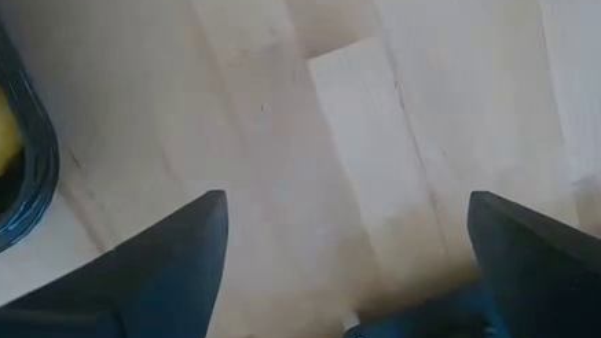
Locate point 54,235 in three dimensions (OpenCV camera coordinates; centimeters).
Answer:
(-14.5, 3.9, 26.9)

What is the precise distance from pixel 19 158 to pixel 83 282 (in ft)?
0.64

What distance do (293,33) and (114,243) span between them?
165 millimetres

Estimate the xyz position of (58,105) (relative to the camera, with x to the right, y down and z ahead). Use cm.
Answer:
(-13.2, -3.5, 24.5)

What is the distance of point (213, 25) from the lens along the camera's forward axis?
240 mm

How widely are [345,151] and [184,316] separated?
199 mm

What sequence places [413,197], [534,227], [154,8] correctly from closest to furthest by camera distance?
[534,227] → [154,8] → [413,197]

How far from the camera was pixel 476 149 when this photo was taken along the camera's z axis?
0.28 meters

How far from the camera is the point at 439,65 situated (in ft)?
0.85

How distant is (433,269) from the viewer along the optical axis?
1.005 feet

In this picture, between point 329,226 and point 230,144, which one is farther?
point 329,226

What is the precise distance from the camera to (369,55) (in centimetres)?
25.4

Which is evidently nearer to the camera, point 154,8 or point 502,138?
point 154,8

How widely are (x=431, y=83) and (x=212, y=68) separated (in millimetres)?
129

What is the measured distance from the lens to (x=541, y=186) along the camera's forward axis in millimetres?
295

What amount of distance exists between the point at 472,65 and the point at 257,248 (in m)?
0.17

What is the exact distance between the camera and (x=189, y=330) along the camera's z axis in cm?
8.5

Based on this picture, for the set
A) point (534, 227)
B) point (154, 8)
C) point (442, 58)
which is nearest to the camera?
point (534, 227)

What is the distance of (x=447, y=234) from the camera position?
0.979ft

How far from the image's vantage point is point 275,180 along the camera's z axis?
0.27 metres

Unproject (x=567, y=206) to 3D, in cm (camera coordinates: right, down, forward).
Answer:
(18.5, 2.6, 30.2)

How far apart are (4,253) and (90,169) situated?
74 millimetres
